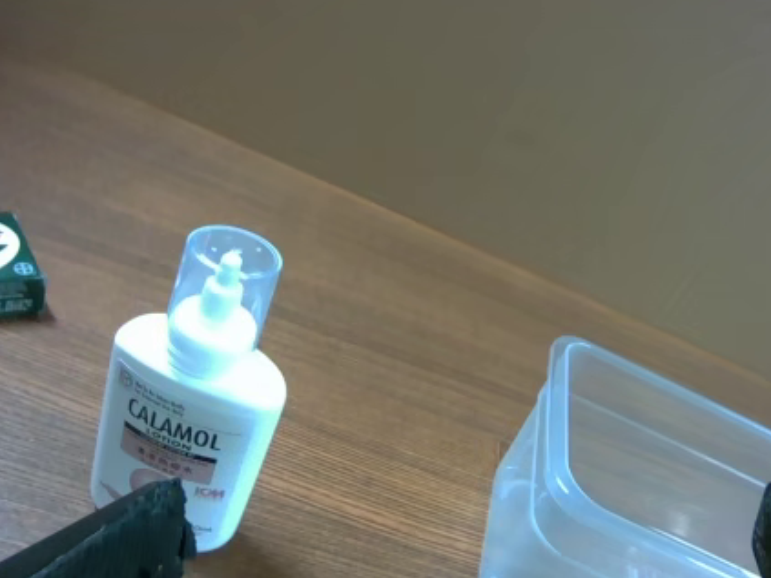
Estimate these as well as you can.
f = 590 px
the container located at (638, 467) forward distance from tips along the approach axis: 21.3 cm.
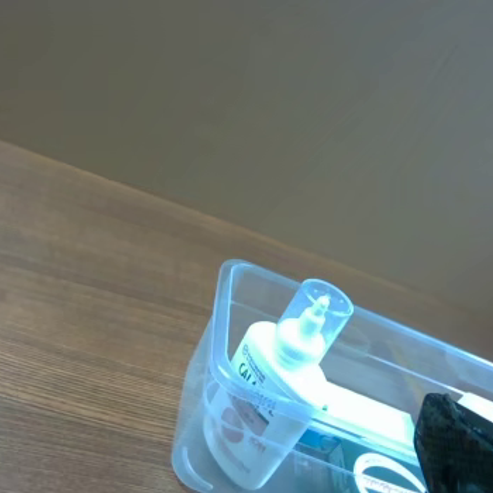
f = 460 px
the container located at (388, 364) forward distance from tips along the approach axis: 21.8 cm.
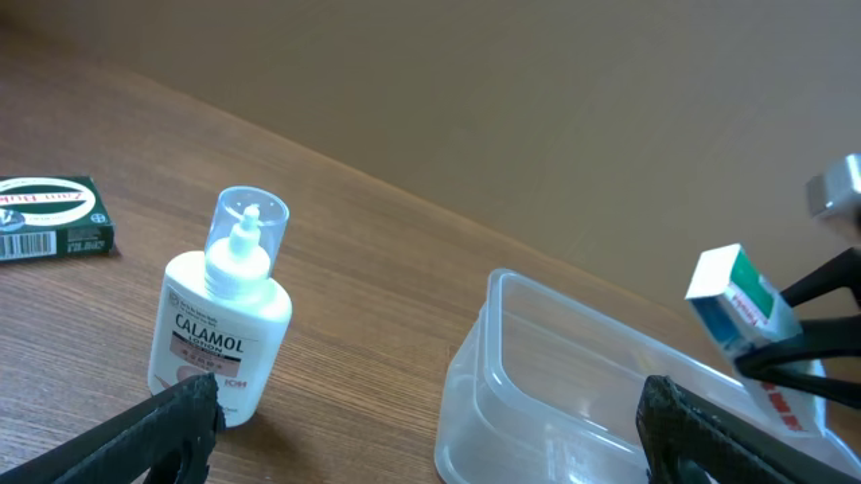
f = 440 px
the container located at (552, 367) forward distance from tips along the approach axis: 21.1 cm.
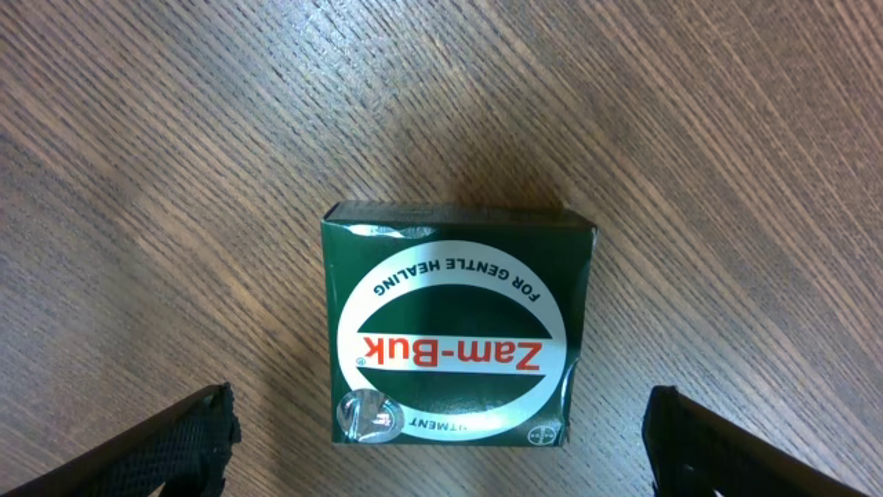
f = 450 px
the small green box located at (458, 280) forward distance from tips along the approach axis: 2.2 cm.
